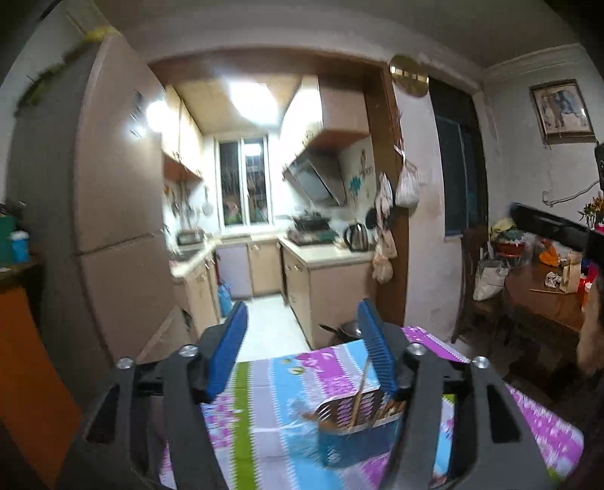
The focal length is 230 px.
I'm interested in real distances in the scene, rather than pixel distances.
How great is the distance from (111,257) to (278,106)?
2433 mm

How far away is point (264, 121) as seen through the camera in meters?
2.72

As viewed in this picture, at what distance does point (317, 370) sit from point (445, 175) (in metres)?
1.58

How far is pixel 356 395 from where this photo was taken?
31.1 cm

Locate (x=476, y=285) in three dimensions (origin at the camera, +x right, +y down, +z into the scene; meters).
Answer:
(1.340, 0.277, 1.417)

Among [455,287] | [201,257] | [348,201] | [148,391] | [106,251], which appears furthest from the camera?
[348,201]

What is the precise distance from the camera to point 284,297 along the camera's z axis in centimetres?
286.3

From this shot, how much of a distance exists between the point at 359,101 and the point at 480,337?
2137 mm

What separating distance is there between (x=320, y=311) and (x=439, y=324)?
0.97m

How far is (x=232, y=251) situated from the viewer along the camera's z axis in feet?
9.09

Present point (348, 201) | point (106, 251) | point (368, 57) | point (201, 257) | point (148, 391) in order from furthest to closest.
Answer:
point (348, 201)
point (201, 257)
point (368, 57)
point (106, 251)
point (148, 391)

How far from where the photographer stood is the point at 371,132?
1424 millimetres

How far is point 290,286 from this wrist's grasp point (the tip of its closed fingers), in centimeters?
225.0

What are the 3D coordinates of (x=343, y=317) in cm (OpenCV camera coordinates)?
(29.7, 49.9, 163.3)

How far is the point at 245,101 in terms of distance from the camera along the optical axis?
6.665ft

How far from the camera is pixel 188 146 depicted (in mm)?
2027

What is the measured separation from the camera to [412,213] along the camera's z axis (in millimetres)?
1294

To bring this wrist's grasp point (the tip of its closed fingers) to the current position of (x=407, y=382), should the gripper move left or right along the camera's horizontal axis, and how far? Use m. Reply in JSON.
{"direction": "right", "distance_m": 0.038}

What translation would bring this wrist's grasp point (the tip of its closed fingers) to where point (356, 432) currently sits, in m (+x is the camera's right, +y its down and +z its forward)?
(0.075, 0.222, 0.114)

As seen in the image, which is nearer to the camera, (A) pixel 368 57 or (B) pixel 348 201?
(A) pixel 368 57

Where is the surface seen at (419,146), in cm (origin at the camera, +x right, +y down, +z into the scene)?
(74.3, -66.4, 124.6)

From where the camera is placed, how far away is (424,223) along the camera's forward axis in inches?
52.48

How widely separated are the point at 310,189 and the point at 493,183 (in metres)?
1.97

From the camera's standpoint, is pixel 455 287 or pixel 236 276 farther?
pixel 236 276

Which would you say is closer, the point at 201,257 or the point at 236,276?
the point at 201,257

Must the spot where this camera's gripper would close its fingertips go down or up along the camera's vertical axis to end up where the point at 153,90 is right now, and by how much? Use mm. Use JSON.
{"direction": "up", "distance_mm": 698}

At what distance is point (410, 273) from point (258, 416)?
124.7cm
